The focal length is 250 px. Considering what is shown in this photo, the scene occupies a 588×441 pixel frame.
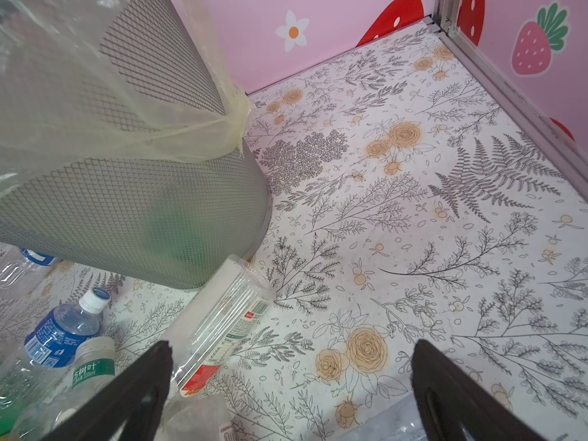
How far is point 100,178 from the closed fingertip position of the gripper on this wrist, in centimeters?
15.7

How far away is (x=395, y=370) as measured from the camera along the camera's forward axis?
0.237 m

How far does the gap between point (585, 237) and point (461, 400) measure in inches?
11.27

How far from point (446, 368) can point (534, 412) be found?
0.211m

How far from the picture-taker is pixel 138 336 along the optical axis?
1.118ft

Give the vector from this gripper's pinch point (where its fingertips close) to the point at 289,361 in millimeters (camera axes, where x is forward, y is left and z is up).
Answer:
(174, 3, -93)

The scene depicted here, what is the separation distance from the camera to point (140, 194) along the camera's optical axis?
18.2cm

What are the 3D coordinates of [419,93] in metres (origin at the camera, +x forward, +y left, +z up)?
(0.374, -0.192, 0.181)

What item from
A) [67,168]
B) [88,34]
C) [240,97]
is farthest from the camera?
[240,97]

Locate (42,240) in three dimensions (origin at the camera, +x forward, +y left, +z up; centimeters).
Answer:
(17.2, 17.7, -1.3)

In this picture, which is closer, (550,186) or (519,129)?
(550,186)

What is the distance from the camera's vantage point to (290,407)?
0.251 m

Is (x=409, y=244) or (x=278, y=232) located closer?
(x=409, y=244)

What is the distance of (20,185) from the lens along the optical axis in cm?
13.5

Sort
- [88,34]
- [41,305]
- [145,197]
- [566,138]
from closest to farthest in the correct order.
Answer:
[88,34], [145,197], [566,138], [41,305]

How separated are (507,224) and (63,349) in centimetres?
54.6

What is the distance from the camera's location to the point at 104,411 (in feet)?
0.208

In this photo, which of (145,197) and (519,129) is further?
(519,129)

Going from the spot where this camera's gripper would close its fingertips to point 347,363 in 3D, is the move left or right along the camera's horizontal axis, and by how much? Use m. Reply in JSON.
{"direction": "right", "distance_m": 0.055}

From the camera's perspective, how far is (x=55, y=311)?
32.4cm

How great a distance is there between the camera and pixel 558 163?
0.273 metres

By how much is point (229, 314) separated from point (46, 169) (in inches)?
6.96

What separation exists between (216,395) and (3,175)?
242 millimetres

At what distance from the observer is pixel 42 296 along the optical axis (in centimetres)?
44.0

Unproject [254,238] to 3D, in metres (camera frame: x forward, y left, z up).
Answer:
(0.331, 0.053, -0.022)

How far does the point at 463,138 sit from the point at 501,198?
3.55 inches

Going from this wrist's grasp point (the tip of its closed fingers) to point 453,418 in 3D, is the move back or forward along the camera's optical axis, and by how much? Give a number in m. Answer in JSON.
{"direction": "back", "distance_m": 0.020}
